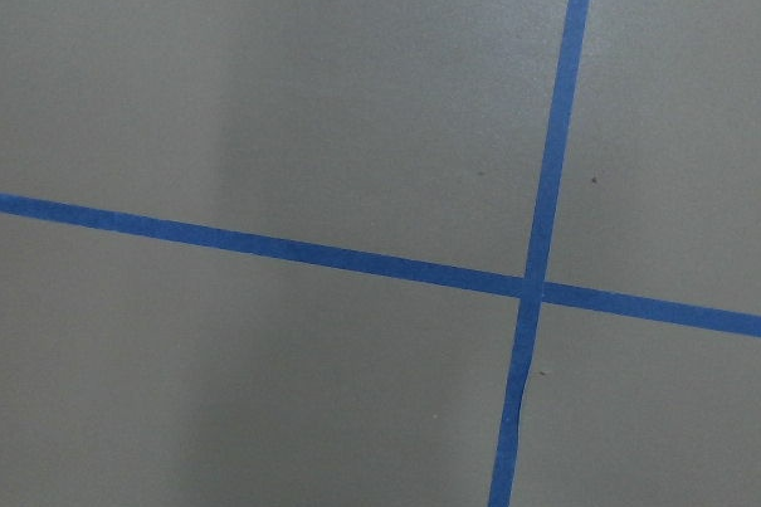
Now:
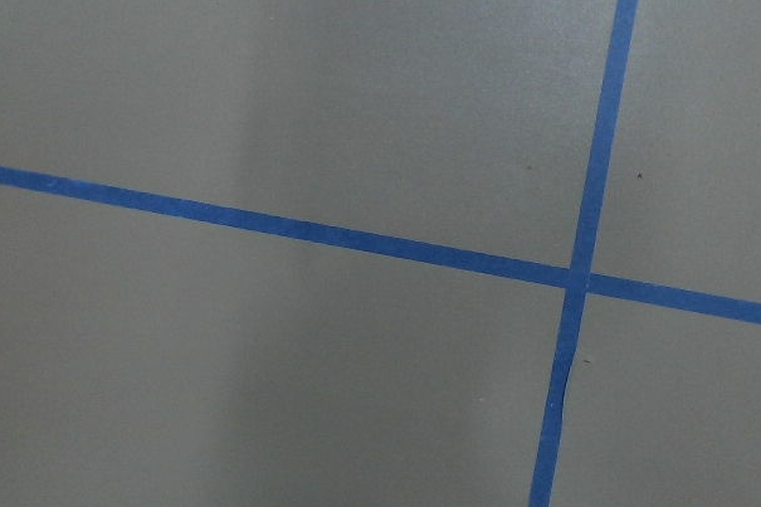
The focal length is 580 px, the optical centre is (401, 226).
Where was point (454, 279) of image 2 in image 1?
[405, 291]
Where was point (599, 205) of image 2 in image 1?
[553, 211]
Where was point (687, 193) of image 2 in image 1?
[642, 197]
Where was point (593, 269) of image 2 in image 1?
[547, 278]
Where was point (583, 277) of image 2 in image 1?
[537, 286]
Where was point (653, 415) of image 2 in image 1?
[611, 427]
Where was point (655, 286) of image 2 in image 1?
[611, 294]
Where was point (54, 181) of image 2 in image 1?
out of view
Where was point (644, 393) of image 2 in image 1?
[601, 404]
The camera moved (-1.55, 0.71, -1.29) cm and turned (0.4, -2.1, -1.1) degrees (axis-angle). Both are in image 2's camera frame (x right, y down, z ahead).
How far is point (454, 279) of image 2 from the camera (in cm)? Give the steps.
Match in image 1: (405, 291)
Lens distortion: small
With the camera's turn undone = (405, 291) rotated by (-0.4, 2.1, 1.1) degrees = (425, 295)
Shift in x = 425 − 454 = -29 px
Pixels from centre = 425 − 401 = 24 px
Depth = (focal length × move right − pixels from centre × move ahead) / shift = (580 × (-1.55) − 24 × (-1.29)) / (-29) = (-899 − (-30.96)) / (-29) = -868.04 / (-29) = 29.9 cm
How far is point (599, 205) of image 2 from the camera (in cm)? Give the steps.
Match in image 1: (553, 211)
Lens distortion: small
With the camera's turn undone = (553, 211) rotated by (-0.4, 2.1, 1.1) degrees = (576, 218)
Shift in x = 576 − 599 = -23 px
Pixels from centre = 576 − 401 = 175 px
Depth = (focal length × move right − pixels from centre × move ahead) / shift = (580 × (-1.55) − 175 × (-1.29)) / (-23) = (-899 − (-225.75)) / (-23) = -673.25 / (-23) = 29.3 cm
